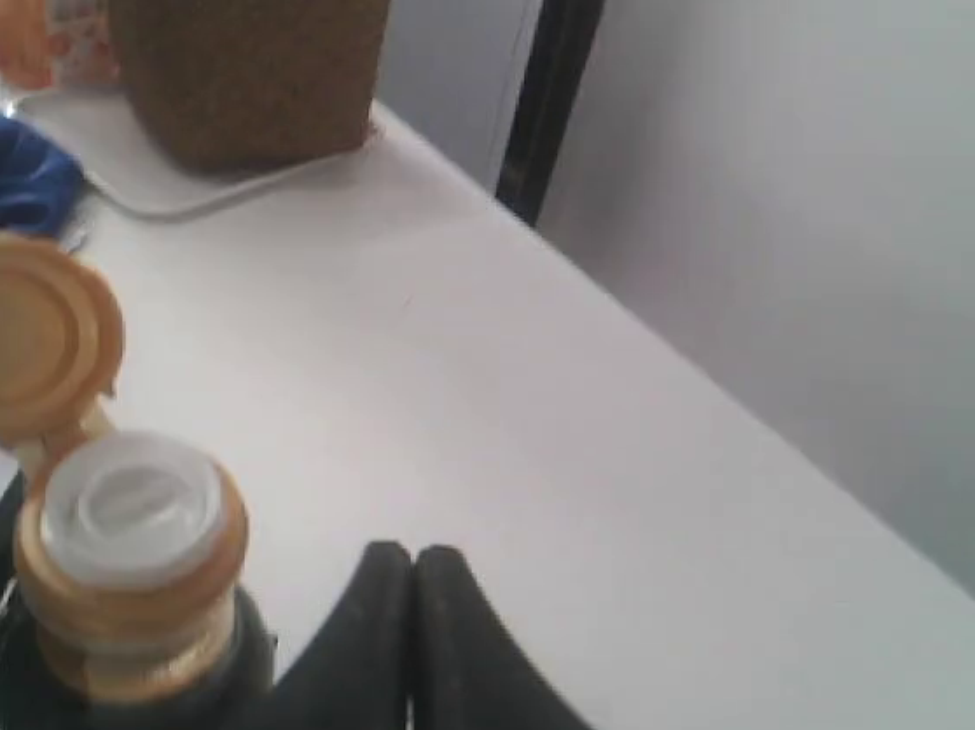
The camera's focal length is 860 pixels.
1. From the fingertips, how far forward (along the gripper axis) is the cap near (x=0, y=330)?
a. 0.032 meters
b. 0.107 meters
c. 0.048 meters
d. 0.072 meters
c
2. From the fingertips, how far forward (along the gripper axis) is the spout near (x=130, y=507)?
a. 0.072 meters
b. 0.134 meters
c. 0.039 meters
c
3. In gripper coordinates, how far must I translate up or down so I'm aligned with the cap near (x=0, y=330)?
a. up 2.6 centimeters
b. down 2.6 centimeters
a
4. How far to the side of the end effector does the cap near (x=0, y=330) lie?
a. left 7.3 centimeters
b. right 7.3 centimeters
a
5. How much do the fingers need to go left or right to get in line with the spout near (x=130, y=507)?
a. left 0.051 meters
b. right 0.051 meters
a
